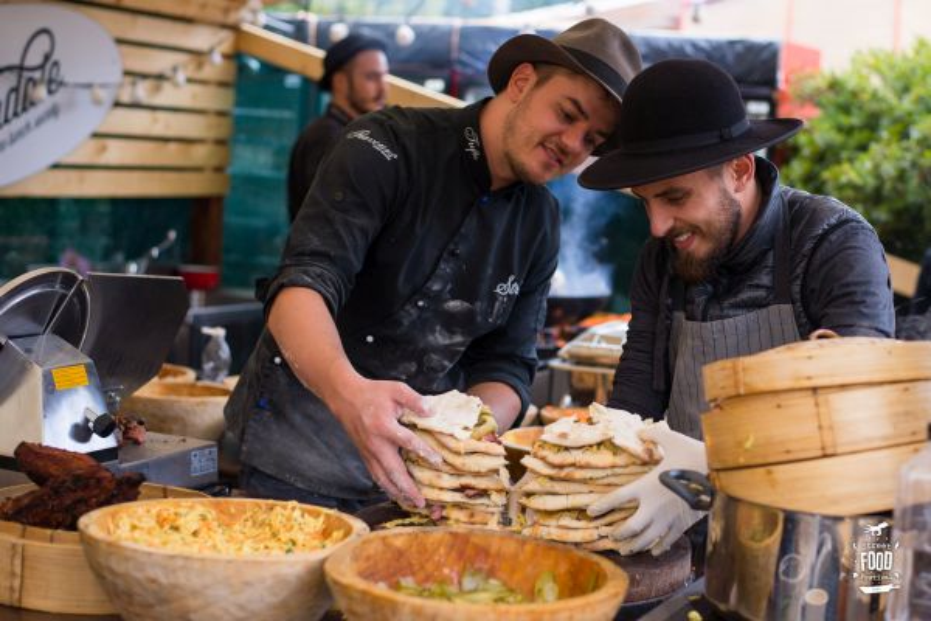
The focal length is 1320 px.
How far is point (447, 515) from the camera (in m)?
2.574
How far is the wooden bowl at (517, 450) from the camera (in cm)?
387.0
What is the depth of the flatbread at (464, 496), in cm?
256.4
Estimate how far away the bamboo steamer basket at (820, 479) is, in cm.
199.8
